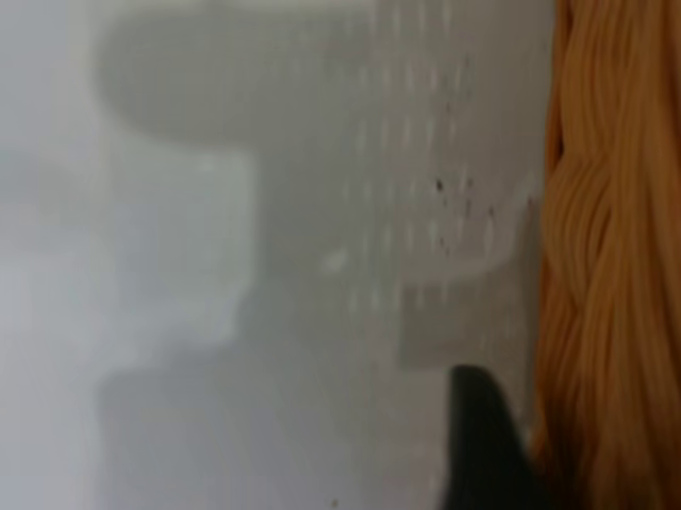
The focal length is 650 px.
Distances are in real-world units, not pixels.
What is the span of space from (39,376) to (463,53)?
0.419 ft

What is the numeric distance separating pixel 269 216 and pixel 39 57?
6.1 cm

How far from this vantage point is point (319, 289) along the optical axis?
0.16 m

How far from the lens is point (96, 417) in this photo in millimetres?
162

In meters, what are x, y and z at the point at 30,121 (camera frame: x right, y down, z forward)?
(-0.072, -0.032, 0.149)

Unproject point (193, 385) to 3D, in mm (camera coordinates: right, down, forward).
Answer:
(-38, 31, 163)

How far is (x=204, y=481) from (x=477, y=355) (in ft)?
0.25

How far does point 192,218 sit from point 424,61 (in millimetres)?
67

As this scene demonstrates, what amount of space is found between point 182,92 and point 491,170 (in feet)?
0.25

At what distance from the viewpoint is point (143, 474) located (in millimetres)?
165

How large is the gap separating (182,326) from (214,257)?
0.02 meters

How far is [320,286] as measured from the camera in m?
0.16

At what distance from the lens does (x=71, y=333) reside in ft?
0.52

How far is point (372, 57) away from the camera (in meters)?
0.15

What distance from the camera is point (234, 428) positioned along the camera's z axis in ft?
0.55

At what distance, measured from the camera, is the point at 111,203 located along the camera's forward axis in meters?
0.15

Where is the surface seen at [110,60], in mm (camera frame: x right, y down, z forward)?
(-54, -46, 148)

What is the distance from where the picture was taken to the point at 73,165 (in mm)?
151
